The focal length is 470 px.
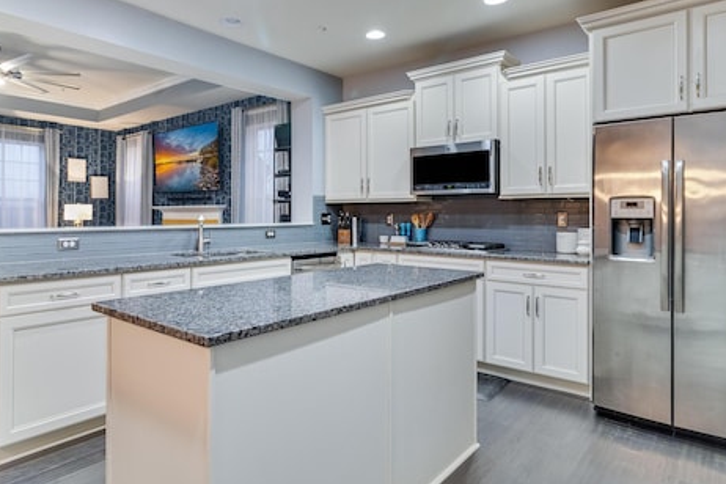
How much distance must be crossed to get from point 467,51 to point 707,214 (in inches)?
95.8

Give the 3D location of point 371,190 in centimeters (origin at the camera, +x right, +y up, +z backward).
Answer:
(7, 51, -468)

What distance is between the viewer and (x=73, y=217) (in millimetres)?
6462

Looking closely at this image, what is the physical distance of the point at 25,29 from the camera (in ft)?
9.01

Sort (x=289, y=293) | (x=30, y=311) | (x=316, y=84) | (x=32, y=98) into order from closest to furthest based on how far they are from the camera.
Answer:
(x=289, y=293)
(x=30, y=311)
(x=316, y=84)
(x=32, y=98)

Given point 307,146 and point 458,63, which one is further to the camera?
point 307,146

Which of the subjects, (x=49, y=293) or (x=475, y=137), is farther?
(x=475, y=137)

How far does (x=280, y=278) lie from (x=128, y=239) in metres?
1.82

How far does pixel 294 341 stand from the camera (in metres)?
1.47

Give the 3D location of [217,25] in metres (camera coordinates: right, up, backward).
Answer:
(-1.15, 1.70, -3.55)

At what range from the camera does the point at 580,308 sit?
10.9ft

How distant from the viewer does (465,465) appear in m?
2.44

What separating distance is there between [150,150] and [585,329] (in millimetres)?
6678

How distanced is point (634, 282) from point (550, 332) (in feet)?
2.30

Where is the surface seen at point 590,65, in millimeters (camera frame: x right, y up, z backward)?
(1416, 1124, -3105)

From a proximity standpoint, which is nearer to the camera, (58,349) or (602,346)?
(58,349)

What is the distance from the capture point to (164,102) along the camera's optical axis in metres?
5.90

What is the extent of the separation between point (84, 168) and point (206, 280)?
588 cm

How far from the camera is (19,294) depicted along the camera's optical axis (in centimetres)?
224

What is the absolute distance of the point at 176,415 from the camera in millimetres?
1325

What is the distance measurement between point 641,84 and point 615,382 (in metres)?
1.77

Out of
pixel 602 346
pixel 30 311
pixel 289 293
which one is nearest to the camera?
pixel 289 293

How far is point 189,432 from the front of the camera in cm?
129
